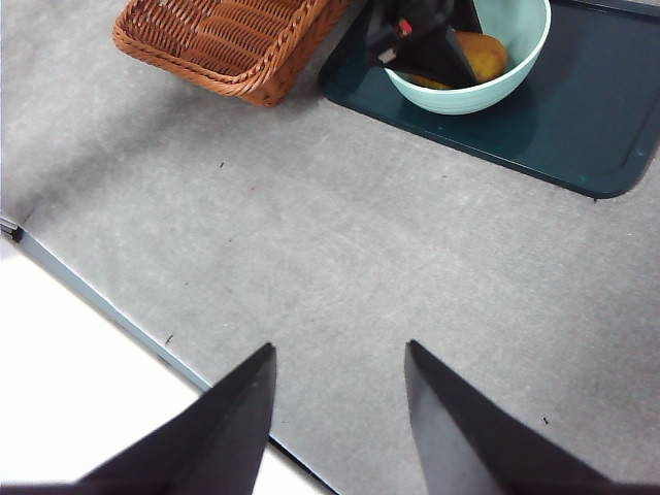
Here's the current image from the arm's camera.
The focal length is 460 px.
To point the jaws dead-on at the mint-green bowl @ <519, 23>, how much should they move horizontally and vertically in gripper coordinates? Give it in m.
Go 0.134 m right and 0.101 m up.
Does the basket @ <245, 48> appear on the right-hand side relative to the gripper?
No.
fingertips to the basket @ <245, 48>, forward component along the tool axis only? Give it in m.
The basket @ <245, 48> is 0.390 m ahead.
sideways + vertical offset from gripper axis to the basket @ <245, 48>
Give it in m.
Move the gripper 0.090 m left and 0.087 m up.
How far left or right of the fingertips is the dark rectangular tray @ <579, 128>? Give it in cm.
Probably 17.3 cm right.
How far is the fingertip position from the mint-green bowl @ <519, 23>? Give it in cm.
About 32.5 cm from the mint-green bowl @ <519, 23>.
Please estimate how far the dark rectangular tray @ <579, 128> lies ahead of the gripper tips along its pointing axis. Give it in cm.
Around 24.0 cm forward.
